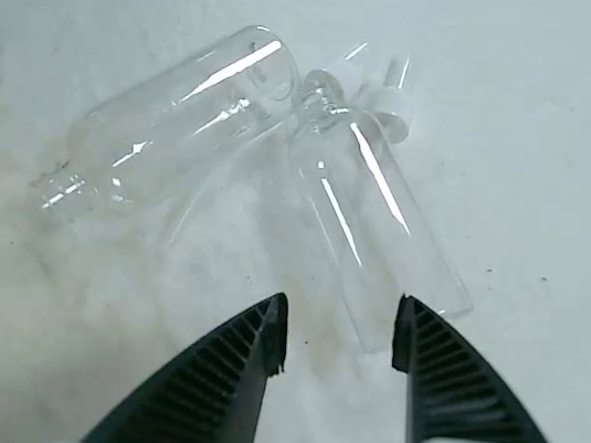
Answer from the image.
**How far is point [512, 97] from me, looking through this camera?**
0.279 metres

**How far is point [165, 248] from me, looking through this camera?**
0.200 metres

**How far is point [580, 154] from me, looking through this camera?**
0.265 metres

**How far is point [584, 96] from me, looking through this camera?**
0.291 metres

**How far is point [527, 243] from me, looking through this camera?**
0.229 metres

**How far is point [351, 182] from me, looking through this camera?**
0.230 metres

